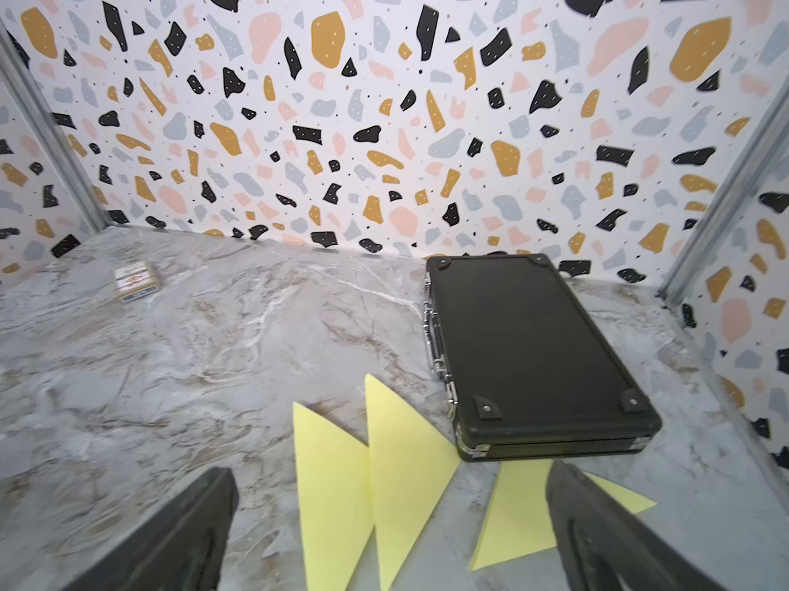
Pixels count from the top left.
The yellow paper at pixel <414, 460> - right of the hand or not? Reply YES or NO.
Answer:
YES
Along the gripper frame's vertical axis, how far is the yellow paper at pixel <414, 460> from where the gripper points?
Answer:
down 22.5 cm
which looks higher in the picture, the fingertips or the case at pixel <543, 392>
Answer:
the case at pixel <543, 392>
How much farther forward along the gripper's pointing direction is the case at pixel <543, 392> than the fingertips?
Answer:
21.6 cm
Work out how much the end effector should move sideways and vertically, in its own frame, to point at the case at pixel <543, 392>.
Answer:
right 16.0 cm; down 16.3 cm
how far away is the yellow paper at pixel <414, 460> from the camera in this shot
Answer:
36.1 cm
